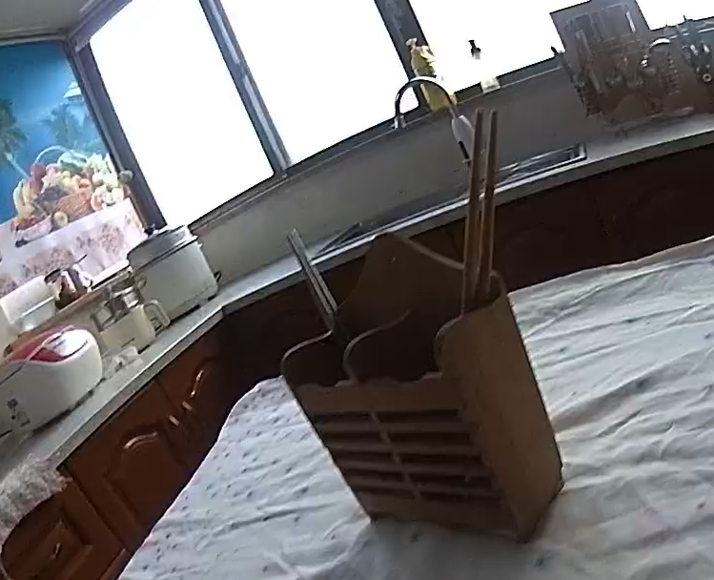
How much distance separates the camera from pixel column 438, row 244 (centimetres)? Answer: 143.7 centimetres
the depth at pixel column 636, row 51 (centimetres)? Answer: 144.0 centimetres
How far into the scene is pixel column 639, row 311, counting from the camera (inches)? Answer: 20.6 inches
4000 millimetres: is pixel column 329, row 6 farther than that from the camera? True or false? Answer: False
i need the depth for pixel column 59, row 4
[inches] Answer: 84.2 inches
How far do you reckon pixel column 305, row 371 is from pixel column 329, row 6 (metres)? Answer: 2.029 metres
